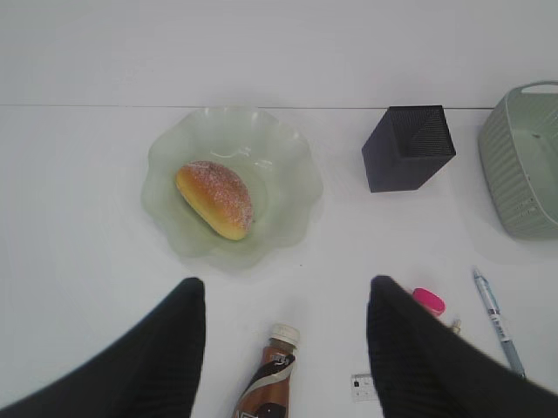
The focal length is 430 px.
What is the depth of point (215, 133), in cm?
57.3
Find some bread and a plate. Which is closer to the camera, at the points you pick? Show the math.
Bread: pixel (212, 187), depth ≈ 50.4 cm
Plate: pixel (245, 139), depth ≈ 58.5 cm
Depths: 50.4 < 58.5
Answer: bread
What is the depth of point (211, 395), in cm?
48.1
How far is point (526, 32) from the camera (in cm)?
76.3
